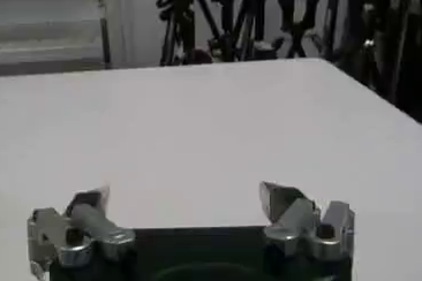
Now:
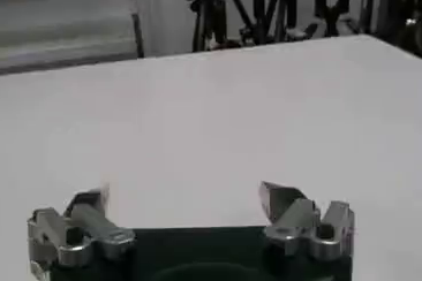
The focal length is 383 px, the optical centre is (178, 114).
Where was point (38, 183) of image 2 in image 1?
out of view
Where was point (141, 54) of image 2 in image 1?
[107, 59]
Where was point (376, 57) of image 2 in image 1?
[327, 82]
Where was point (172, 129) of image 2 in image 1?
[124, 149]
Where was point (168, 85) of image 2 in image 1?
[127, 101]
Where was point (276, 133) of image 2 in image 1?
[222, 158]
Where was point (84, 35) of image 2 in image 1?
[53, 36]
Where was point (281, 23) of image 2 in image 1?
[249, 36]
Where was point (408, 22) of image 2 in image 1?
[367, 43]
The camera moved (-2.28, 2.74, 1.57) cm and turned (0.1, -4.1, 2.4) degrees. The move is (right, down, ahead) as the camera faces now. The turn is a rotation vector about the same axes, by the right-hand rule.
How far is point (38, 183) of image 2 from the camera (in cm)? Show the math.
In image 1: out of view, so can't triangulate
Depth ≈ 36.9 cm
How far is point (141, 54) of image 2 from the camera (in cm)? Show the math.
In image 1: (107, 59)
Lens distortion: small
Corrected for the turn = (107, 59) rotated by (-0.1, 4.1, -2.4) degrees = (133, 63)
Disparity in y = 63 - 54 = 9 px, too small to triangulate
Depth ≈ 106.0 cm
